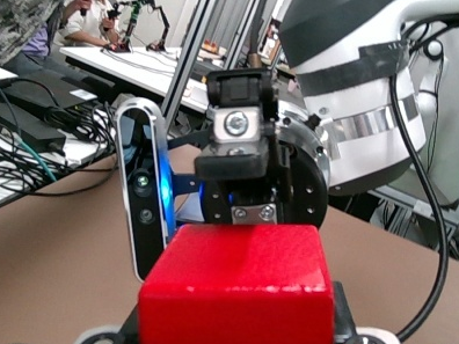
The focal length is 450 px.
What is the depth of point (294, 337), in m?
0.11
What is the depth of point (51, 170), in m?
0.90
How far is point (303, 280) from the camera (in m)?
0.12
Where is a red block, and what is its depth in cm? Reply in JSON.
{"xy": [238, 302], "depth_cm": 10.9}
